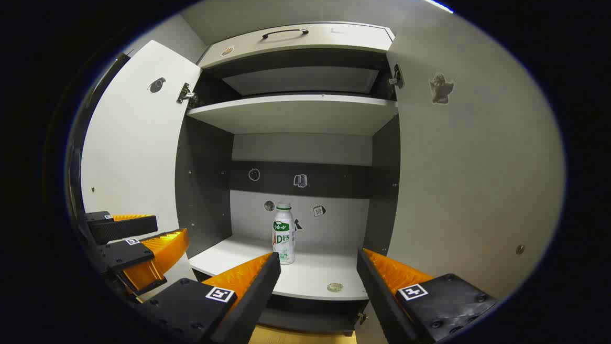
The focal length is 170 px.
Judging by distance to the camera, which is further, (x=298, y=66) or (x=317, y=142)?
(x=317, y=142)

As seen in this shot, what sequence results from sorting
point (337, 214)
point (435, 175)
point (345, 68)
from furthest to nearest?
point (337, 214), point (345, 68), point (435, 175)

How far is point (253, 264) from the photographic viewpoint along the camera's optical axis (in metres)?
0.11

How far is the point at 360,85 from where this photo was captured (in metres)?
0.44

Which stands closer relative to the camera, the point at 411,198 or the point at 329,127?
the point at 411,198

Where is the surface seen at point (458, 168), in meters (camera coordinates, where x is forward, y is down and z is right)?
(0.105, -0.006, 0.140)

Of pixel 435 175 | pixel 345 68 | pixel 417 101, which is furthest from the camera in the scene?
pixel 345 68

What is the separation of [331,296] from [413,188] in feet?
0.98

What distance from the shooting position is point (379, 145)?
0.41 metres

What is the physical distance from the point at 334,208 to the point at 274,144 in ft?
0.99

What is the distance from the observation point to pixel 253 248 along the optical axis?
47.1 cm

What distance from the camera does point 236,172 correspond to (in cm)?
55.2

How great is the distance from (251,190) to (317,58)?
492mm

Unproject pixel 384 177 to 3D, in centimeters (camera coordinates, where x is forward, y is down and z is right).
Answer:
(36.6, 1.4, 18.8)

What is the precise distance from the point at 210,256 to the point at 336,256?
384 millimetres

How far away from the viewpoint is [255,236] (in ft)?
1.77

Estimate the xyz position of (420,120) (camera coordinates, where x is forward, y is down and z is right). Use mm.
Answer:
(172, -80, 150)

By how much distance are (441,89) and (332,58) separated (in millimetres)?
298

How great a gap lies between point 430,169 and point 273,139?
47.3 centimetres

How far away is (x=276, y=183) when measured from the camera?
52.8cm

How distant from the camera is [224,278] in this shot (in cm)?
8.2

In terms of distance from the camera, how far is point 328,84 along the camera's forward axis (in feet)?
1.51

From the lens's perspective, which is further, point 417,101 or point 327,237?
point 327,237
